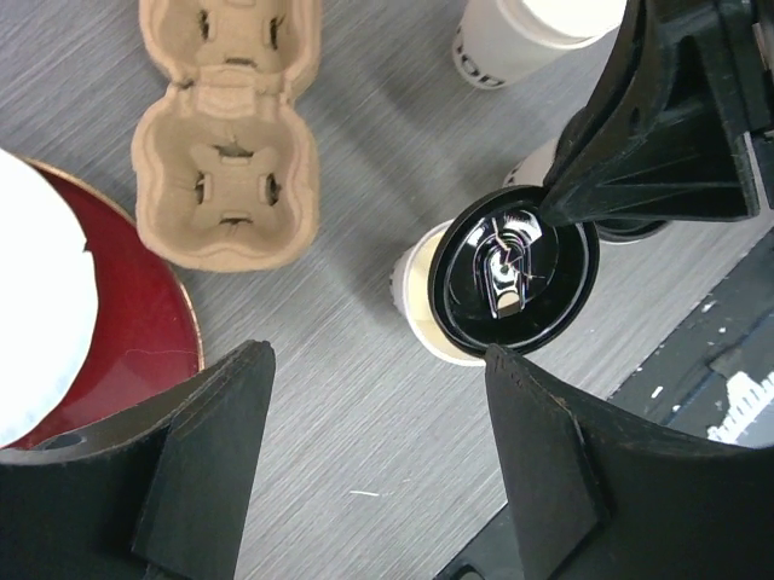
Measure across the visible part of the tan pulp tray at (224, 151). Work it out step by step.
Real span ≈ 10.1 cm
Edge pixels: (134, 134), (312, 136)
Apparent span = √((312 - 134)² + (136 - 134)²) = 178 px
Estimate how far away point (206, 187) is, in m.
0.314
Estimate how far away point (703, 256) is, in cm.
43.7
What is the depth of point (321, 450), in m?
0.379
